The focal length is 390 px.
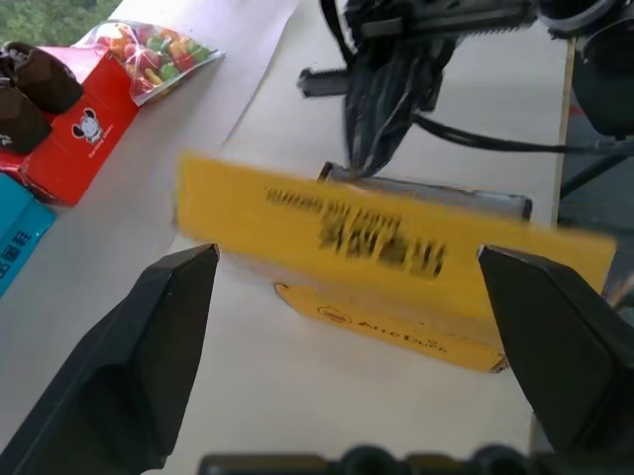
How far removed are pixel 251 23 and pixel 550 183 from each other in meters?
0.461

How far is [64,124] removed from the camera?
447 millimetres

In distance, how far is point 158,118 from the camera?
0.515 m

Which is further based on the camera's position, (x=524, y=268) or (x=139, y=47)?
(x=139, y=47)

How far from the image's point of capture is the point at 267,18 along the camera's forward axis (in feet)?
1.865

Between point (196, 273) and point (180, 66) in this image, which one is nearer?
point (196, 273)

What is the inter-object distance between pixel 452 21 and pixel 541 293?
139mm

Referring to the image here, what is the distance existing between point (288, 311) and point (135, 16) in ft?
1.918

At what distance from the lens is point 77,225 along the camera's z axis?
18.07 inches

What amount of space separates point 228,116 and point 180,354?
1.516ft

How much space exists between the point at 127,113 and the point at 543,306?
0.566 m

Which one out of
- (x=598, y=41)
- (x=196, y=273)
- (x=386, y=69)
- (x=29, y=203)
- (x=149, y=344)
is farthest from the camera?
(x=29, y=203)

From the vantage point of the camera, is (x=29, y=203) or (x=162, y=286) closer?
(x=162, y=286)

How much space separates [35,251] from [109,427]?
1.609 ft

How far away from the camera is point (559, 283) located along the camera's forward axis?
73 millimetres

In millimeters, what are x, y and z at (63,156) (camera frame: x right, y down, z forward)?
(-294, -95, 451)

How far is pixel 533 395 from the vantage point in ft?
0.258

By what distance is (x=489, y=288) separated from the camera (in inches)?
3.83

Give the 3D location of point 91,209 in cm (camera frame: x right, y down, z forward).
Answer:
(-27.0, -3.5, 46.7)

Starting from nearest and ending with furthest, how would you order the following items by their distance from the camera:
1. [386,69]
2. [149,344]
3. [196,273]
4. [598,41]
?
[149,344], [196,273], [386,69], [598,41]

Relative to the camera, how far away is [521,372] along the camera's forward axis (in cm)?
8.3

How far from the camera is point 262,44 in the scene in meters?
0.544

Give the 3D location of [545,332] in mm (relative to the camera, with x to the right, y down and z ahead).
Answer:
(44, 18, 75)
